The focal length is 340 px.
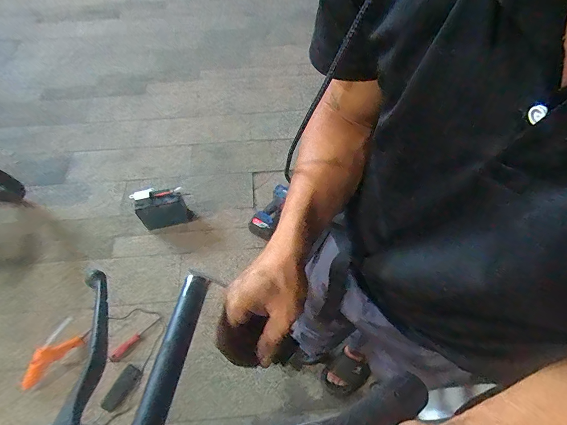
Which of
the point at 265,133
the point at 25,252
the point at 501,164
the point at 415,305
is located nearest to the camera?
the point at 501,164

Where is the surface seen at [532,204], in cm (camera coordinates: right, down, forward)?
(15.2, -0.5, 20.5)

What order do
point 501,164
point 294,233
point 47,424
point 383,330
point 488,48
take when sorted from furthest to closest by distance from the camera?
1. point 47,424
2. point 383,330
3. point 294,233
4. point 501,164
5. point 488,48

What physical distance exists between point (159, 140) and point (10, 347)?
0.963m

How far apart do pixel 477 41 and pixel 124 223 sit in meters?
1.347

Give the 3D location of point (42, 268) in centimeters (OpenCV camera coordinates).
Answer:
(-86.2, 20.0, 120.0)

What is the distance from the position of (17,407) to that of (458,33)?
1438mm

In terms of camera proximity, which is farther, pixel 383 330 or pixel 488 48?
pixel 383 330

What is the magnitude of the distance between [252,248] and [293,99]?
0.828 metres

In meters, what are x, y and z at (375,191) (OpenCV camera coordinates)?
(0.096, -0.022, 0.349)

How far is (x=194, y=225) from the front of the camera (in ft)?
4.477

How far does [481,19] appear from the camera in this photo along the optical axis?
0.184m

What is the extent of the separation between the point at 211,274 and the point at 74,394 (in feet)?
3.406

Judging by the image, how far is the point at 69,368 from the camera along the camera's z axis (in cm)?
108.5

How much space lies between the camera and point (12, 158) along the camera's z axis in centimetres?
137.1

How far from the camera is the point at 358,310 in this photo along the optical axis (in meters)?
0.536

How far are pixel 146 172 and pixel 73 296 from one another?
552mm

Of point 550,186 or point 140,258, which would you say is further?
point 140,258

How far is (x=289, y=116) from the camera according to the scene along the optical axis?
164.3 centimetres

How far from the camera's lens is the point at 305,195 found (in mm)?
365

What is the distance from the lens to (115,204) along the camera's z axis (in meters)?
1.332

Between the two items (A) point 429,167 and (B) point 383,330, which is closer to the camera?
(A) point 429,167

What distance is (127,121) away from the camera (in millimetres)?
1589
